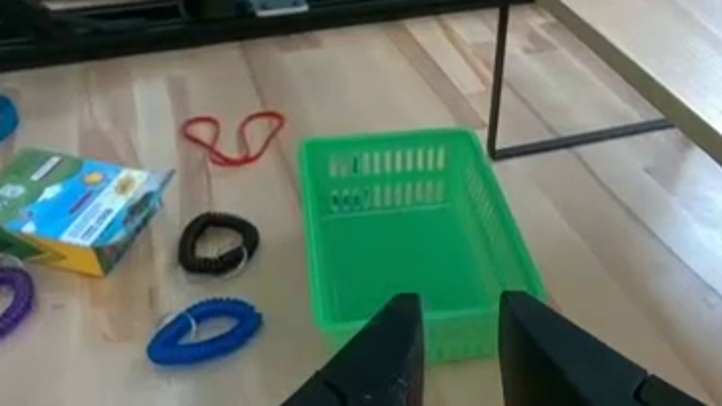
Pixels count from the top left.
Query: Estimate depth: the surface at [524, 357].
Result: about 3.4 in
Query: Estimate how far from the lens the surface at [645, 112] is.
Result: about 21.1 in
Query: Which sits in front relative to the camera, the surface at [390, 361] or the surface at [142, 215]?
Result: the surface at [390, 361]
Query: Does the camera see the surface at [559, 389] at a greater distance than the surface at [703, 355]?
Result: no
